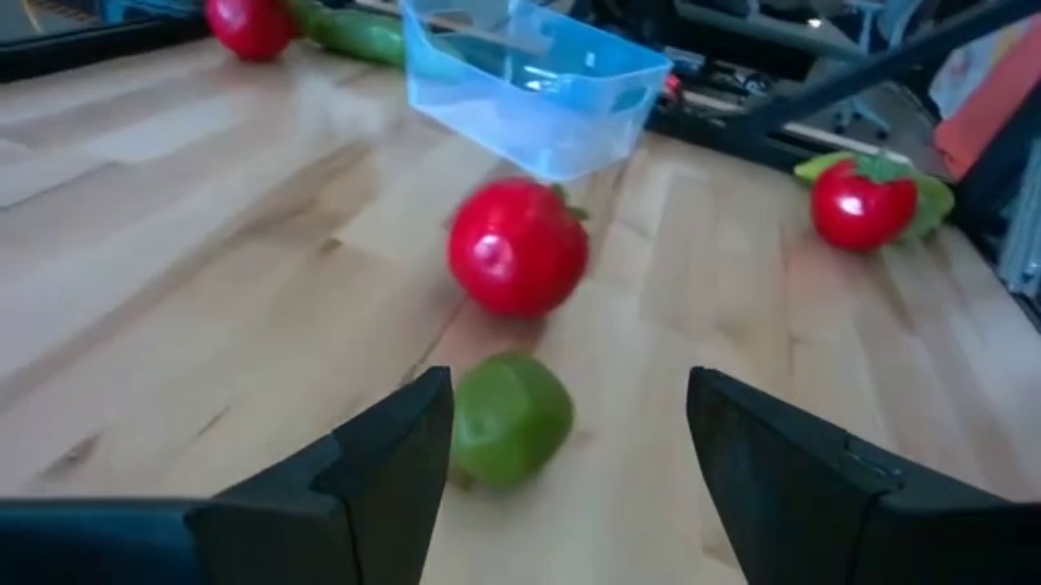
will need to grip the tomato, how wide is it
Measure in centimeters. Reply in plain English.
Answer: roughly 6.1 cm
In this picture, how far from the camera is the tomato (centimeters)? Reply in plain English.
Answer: 23.6 cm.
